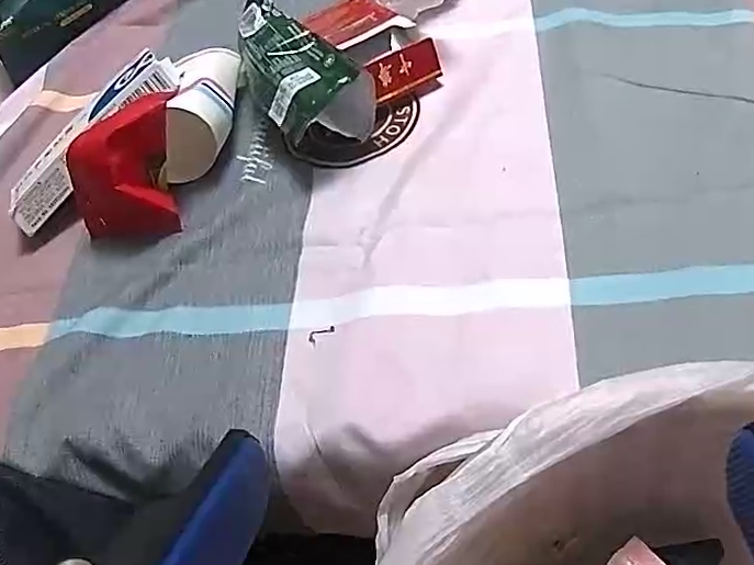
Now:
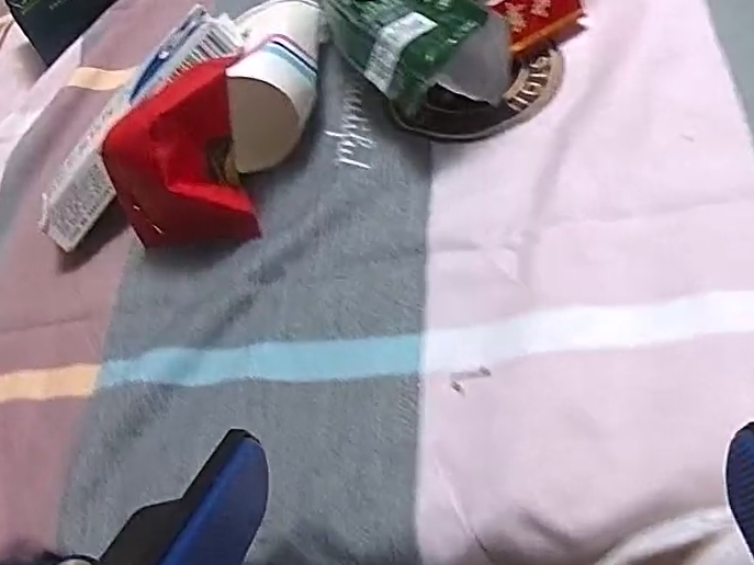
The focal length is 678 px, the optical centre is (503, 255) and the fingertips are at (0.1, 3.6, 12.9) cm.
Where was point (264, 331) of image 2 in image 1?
[178, 299]
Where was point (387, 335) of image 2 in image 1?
[267, 303]
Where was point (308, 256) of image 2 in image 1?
[215, 246]
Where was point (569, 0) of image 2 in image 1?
[429, 63]
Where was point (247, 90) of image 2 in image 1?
[180, 119]
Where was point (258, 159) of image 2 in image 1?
[184, 174]
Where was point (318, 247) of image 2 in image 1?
[223, 240]
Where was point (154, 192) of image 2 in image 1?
[102, 192]
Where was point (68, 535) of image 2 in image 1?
[13, 451]
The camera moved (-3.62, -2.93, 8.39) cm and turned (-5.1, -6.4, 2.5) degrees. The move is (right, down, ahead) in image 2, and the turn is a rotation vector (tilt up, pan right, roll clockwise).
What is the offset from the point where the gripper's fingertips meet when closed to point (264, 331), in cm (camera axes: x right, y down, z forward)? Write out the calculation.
Same point in image 1: (178, 299)
Lens distortion: large, but it mostly cancels out here
With the camera's turn undone = (178, 299) rotated by (5.1, 6.4, -2.5) degrees = (268, 250)
Parallax in y = 250 − 331 = -81 px
Pixels from centre = 250 − 255 = -5 px
Depth = (focal length × move down − pixels from centre × move ahead) ÷ parallax = (678 × (-2.93) − (-5) × 8.39) ÷ (-81) = (-1986.54 − (-41.95)) ÷ (-81) = -1944.59 ÷ (-81) = 24.0 cm
Right of the camera ≈ -8.9 cm
Down from the camera ≈ 2.8 cm
From the fingertips = (right, down, depth) − fingertips = (-8.9, 2.8, 24.0) − (0.1, 3.6, 12.9) = (-9.0, -0.8, 11.1) cm
Between the fingers? no
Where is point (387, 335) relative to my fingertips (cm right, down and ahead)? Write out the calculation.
Same point in image 1: (267, 303)
Lens distortion: small
With the camera's turn undone = (267, 303) rotated by (5.1, 6.4, -2.5) degrees = (351, 250)
Parallax in y = 250 − 335 = -85 px
Pixels from centre = 250 − 255 = -5 px
Depth = (focal length × move down − pixels from centre × move ahead) ÷ parallax = (678 × (-2.93) − (-5) × 8.39) ÷ (-85) = (-1986.54 − (-41.95)) ÷ (-85) = -1944.59 ÷ (-85) = 22.9 cm
Right of the camera = (x − centre x) × depth ÷ focal length = (387 − 503) × 22.9 ÷ 678 = -3.9 cm
Down from the camera = (y − centre y) × depth ÷ focal length = (335 − 255) × 22.9 ÷ 678 = 2.7 cm
From the fingertips = (right, down, depth) − fingertips = (-3.9, 2.7, 22.9) − (0.1, 3.6, 12.9) = (-4.0, -0.9, 10.0) cm
Between the fingers? no
